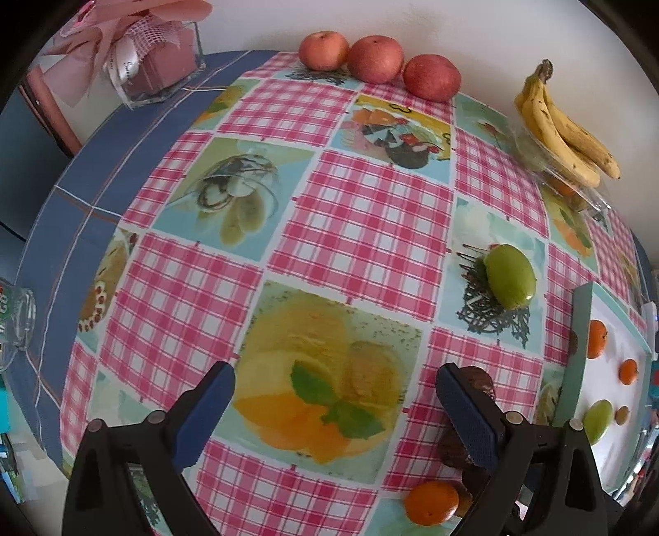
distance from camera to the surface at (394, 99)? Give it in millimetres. 243 mm
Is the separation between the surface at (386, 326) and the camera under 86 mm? no
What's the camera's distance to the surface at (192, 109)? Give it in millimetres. 226 mm
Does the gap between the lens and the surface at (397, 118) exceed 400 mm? no
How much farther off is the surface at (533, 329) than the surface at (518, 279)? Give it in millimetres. 24 mm
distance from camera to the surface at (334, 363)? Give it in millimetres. 158 mm
